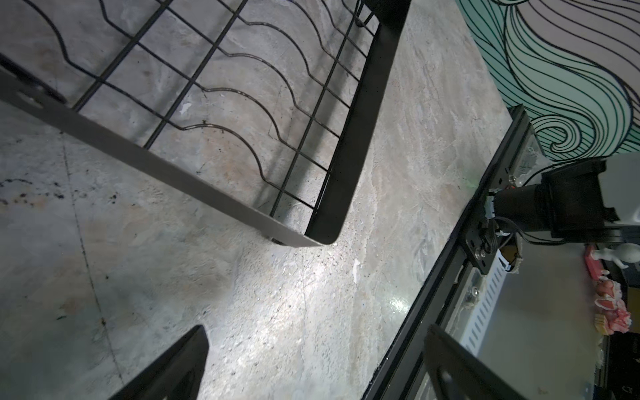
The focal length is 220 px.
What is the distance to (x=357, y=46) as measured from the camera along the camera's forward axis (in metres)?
0.271

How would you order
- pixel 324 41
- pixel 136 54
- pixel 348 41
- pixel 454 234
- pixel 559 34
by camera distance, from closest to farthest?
1. pixel 136 54
2. pixel 324 41
3. pixel 348 41
4. pixel 454 234
5. pixel 559 34

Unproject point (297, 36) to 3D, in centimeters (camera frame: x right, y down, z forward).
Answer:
(-1.8, -15.6, 22.3)

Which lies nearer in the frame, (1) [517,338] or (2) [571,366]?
(1) [517,338]

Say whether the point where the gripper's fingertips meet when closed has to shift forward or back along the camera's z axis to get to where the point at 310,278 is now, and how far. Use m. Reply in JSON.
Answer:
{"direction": "forward", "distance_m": 0.109}

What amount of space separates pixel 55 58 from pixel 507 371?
57.2 cm

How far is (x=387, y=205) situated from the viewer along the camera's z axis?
0.863ft

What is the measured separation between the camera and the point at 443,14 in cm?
38.9

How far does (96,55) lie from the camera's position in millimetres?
148

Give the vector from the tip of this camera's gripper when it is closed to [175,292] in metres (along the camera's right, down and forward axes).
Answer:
(-0.097, 0.007, 0.060)

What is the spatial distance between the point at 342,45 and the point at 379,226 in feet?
0.636

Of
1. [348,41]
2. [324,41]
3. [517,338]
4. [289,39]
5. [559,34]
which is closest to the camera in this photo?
[289,39]

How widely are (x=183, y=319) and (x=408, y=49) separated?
0.403 m

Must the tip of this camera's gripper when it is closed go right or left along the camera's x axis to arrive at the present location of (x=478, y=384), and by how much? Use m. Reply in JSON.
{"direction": "right", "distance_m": 0.047}

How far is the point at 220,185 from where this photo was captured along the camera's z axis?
6.95 inches

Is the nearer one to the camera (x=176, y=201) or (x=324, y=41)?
(x=176, y=201)

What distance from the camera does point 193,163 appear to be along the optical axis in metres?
0.169

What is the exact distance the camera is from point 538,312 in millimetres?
396

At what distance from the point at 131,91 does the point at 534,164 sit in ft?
2.126

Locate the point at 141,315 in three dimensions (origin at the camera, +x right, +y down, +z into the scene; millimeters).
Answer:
(-113, 67, 145)

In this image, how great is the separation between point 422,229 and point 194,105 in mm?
276

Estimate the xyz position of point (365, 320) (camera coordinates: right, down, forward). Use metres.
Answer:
(0.051, 0.110, 0.227)

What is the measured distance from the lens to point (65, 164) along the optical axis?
137 mm

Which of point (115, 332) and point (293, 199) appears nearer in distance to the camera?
point (115, 332)

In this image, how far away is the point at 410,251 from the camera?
0.271 meters

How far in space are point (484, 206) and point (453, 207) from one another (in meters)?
0.064

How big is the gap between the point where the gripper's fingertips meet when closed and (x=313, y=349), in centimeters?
12.3
